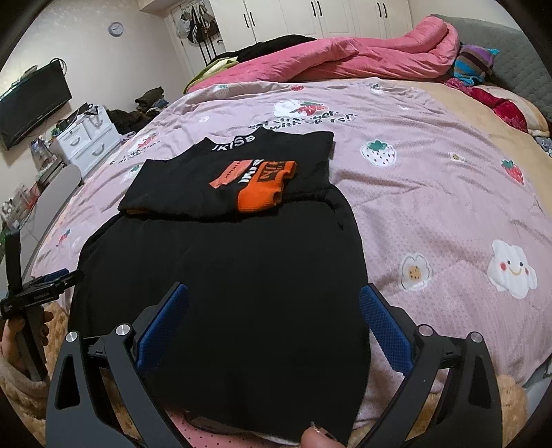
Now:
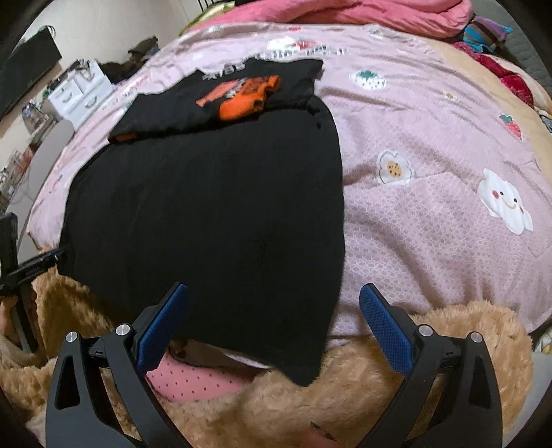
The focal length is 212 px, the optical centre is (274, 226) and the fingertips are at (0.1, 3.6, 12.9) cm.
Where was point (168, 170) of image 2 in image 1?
[189, 268]
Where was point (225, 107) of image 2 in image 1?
[242, 196]
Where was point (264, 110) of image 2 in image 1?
[282, 202]
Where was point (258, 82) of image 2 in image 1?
[274, 166]
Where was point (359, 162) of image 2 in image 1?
[383, 272]
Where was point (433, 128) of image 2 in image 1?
[445, 206]
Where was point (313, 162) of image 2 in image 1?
[339, 275]
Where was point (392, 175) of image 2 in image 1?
[412, 279]
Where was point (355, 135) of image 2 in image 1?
[376, 235]
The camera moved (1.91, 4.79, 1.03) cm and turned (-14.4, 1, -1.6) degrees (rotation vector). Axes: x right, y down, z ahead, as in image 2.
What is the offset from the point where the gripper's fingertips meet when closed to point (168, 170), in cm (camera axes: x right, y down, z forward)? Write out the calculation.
In image 1: (189, 268)
Lens distortion: too large to triangulate
Estimated depth ≈ 19.7 cm
Right of the camera ≈ -11.1 cm
Down from the camera ≈ -5.9 cm
Offset = (right, down, depth) - fingertips = (-11.1, -5.9, 19.7) - (0.1, 3.6, 12.9) = (-11.2, -9.5, 6.8) cm
Between the fingers? no
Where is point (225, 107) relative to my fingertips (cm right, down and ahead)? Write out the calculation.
In image 1: (242, 196)
Lens distortion: too large to triangulate
Estimated depth ≈ 22.1 cm
Right of the camera ≈ -5.9 cm
Down from the camera ≈ -14.4 cm
Offset = (right, down, depth) - fingertips = (-5.9, -14.4, 22.1) - (0.1, 3.6, 12.9) = (-6.0, -18.0, 9.2) cm
Between the fingers? no
